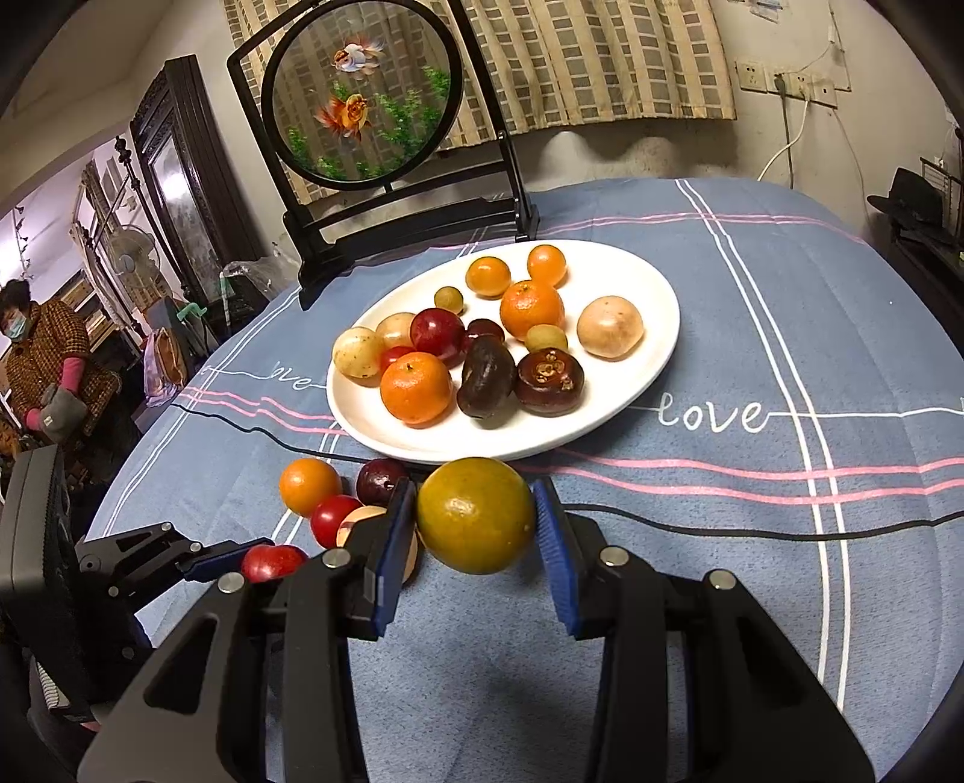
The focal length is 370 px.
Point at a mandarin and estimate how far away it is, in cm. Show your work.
Pixel: (530, 303)
Edges: (500, 317), (561, 298)
Size in pixels = √((561 - 500)² + (317 - 298)²) = 64 px
Physical size ≈ 4.5 cm
Depth = focal length × physical size / size in pixels = 370 × 4.5 / 64 = 26.0 cm
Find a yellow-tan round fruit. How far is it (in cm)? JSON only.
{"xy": [476, 506], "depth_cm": 10.6}
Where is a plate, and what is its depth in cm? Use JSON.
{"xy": [600, 270], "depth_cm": 29.2}
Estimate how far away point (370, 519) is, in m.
0.095
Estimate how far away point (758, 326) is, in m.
0.201
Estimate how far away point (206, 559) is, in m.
0.146
